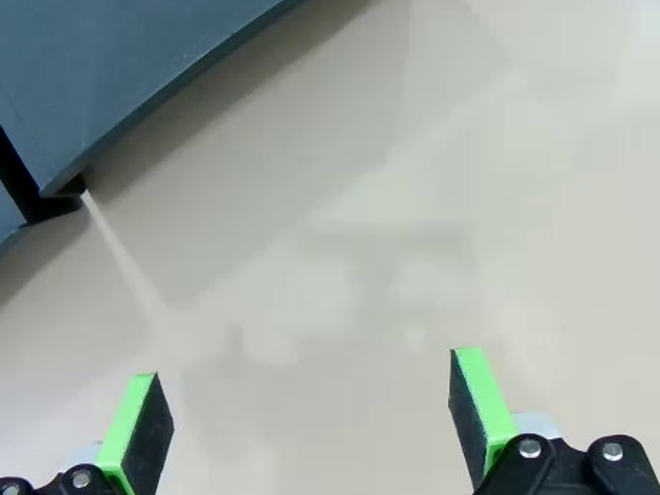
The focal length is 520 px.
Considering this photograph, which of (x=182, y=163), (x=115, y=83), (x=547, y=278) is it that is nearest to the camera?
(x=115, y=83)

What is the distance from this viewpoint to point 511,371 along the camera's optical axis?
9.31 inches

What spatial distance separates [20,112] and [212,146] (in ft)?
0.32

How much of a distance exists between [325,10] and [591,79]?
14.5 centimetres

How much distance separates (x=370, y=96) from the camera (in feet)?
0.82

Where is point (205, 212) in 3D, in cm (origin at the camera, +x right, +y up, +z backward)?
(-6.2, 1.7, -25.6)

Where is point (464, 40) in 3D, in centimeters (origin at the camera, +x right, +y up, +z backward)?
(7.0, 10.5, -24.8)

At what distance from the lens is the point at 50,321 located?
0.857ft

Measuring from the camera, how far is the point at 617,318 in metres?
0.23

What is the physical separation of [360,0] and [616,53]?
143 millimetres

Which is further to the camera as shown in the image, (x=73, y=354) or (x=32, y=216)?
(x=73, y=354)

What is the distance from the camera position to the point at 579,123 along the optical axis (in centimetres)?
23.9

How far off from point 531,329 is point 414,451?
8.1 centimetres

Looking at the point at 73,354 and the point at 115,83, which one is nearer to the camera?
the point at 115,83

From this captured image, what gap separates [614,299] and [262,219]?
18.1cm

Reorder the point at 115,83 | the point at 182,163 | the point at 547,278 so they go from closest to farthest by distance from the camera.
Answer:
the point at 115,83
the point at 547,278
the point at 182,163

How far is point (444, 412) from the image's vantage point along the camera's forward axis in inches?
9.40

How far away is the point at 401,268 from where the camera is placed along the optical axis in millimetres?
245

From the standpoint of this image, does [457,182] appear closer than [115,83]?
No

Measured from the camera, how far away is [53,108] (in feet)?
0.64

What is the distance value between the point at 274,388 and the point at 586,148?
0.20m

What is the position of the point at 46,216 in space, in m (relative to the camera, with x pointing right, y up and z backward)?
(-0.135, 0.014, -0.223)

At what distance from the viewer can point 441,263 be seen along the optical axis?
0.24 metres
